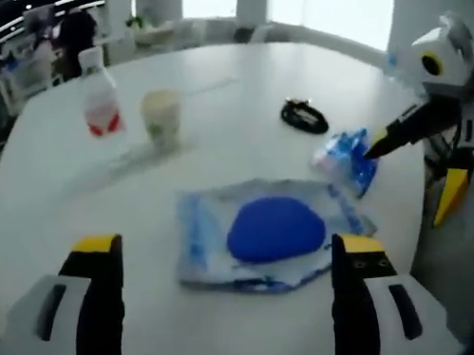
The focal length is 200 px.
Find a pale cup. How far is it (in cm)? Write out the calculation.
Location: (161, 116)
Opposite edges: (143, 118), (179, 118)
Size in pixels = 179 − 143 = 36 px
True size ≈ 5.2 cm
Distance from the camera = focal length × true size ÷ size in pixels = 200 × 5.2 ÷ 36 = 28.9 cm
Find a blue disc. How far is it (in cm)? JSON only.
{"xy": [270, 232], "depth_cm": 19.5}
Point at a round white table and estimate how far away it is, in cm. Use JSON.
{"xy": [227, 71], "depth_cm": 66.7}
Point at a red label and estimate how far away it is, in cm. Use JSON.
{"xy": [101, 105], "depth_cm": 21.2}
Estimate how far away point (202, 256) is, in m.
0.164
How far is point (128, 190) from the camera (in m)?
0.244
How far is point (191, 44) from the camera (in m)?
2.392
